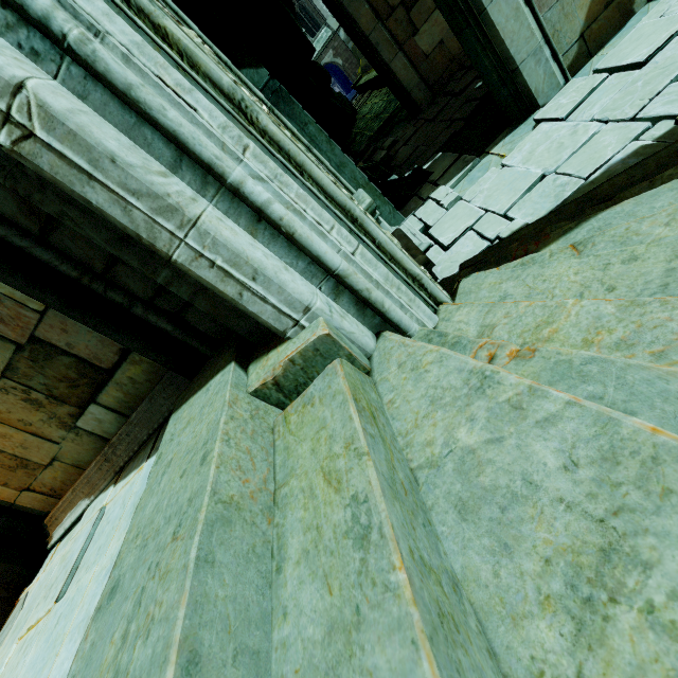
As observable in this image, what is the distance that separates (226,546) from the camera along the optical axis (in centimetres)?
115

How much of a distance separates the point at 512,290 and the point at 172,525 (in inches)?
92.3

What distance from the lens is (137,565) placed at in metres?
1.36

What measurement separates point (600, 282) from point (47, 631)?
419cm

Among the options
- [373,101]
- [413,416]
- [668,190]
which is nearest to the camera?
[413,416]

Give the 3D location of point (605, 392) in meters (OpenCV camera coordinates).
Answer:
(0.91, 0.18, 1.16)

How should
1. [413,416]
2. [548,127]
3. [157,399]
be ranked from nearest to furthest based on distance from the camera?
[413,416], [157,399], [548,127]

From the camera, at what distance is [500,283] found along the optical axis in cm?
244

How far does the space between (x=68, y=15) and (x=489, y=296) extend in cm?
260

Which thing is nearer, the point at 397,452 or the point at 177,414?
the point at 397,452

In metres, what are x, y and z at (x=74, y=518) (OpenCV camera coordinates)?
(-3.02, 2.05, 3.88)

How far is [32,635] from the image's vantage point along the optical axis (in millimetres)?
2660

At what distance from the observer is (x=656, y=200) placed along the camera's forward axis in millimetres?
2264

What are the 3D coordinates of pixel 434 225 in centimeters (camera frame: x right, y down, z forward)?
(161, -191, 569)

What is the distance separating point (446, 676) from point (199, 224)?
165 centimetres

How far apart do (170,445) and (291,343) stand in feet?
3.26

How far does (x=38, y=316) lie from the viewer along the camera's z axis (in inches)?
113

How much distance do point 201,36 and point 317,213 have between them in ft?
16.1

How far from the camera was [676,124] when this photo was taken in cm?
329

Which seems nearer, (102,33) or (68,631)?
(102,33)

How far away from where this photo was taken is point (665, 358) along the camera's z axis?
4.23 feet

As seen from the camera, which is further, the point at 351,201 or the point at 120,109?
the point at 351,201

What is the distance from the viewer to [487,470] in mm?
1088
